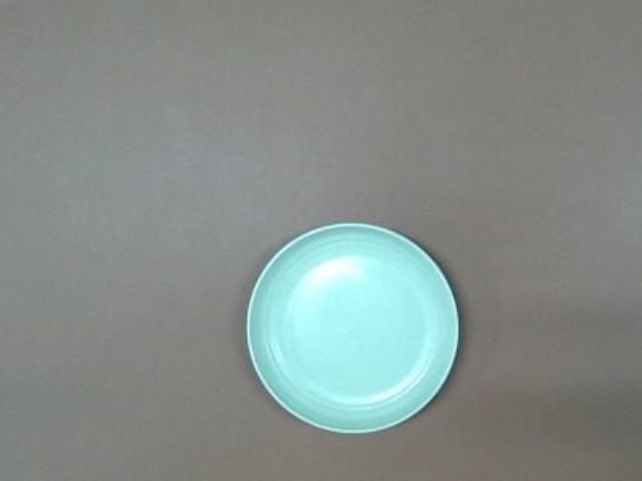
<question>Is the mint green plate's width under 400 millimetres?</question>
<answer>yes</answer>
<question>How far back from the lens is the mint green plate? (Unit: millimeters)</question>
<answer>603 millimetres</answer>
